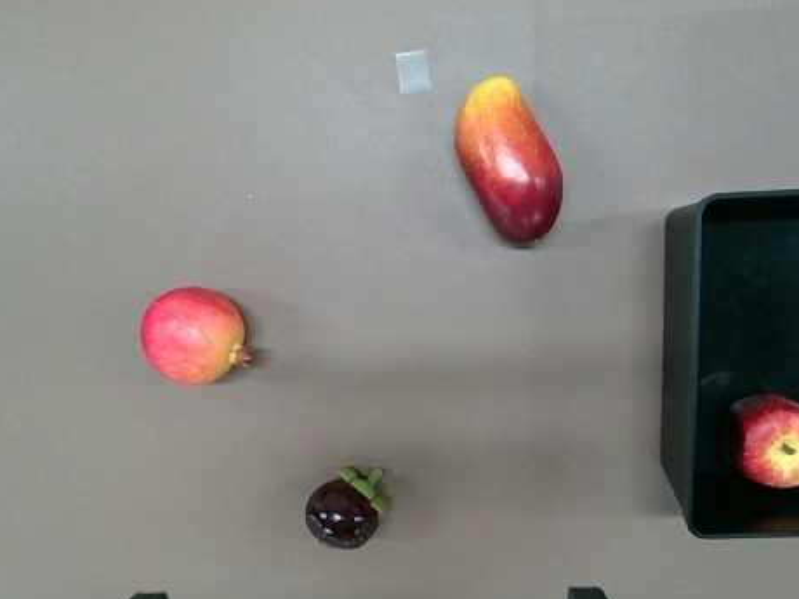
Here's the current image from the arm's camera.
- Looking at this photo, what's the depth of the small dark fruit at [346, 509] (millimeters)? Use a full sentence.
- The small dark fruit at [346, 509] lies at roughly 542 millimeters from the camera.
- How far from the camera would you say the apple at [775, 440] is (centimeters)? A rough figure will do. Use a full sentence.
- The range from the camera to the apple at [775, 440] is 49 centimeters.
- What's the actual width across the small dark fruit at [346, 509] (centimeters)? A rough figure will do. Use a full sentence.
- Width-wise, the small dark fruit at [346, 509] comes in at 7 centimeters.
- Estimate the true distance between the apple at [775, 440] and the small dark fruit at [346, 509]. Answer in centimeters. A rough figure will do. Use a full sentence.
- The Euclidean distance from the apple at [775, 440] to the small dark fruit at [346, 509] measures 33 centimeters.
